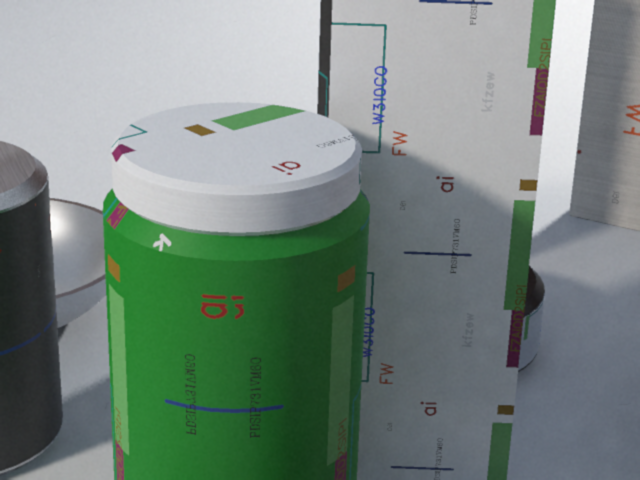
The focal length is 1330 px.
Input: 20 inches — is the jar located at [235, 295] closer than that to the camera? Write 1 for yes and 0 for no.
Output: 1
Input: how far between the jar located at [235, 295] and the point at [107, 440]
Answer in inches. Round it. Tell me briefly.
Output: 7 inches
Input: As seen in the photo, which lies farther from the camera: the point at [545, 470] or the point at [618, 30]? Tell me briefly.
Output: The farther one is the point at [618, 30].
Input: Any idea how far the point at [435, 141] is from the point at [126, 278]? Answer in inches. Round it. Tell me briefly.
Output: approx 4 inches
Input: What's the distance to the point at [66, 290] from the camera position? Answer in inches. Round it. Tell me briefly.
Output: Maybe 24 inches.
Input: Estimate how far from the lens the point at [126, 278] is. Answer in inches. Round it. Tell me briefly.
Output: It's about 15 inches away.
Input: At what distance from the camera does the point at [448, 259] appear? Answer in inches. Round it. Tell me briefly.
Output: Depth: 18 inches.
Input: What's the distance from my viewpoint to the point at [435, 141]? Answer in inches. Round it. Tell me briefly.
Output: The depth is 17 inches.
